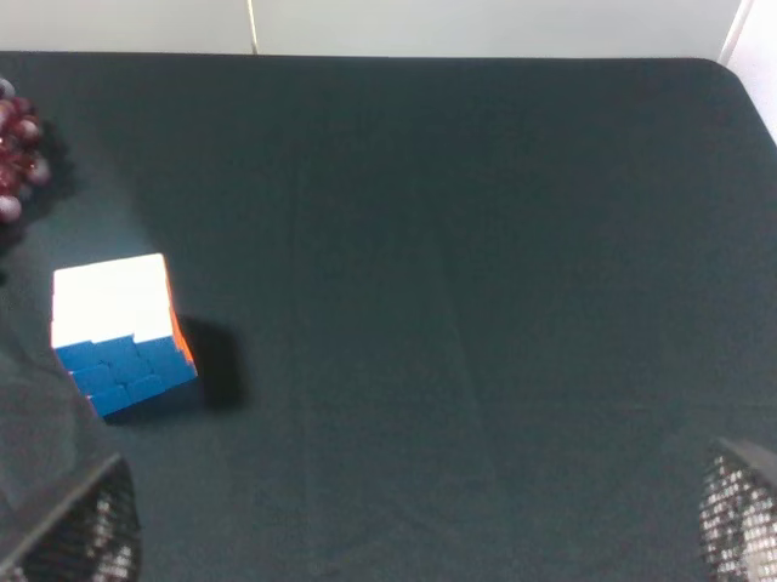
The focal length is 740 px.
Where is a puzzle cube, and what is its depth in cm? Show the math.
Pixel: (117, 338)
Edges: (97, 264), (136, 401)
Size in pixels = √((136 − 97)² + (401 − 264)²) = 142 px
True size ≈ 7.7 cm
Depth = focal length × true size / size in pixels = 740 × 7.7 / 142 = 40.1 cm
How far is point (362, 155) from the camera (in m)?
0.55
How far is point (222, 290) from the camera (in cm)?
46.1
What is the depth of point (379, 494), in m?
0.38
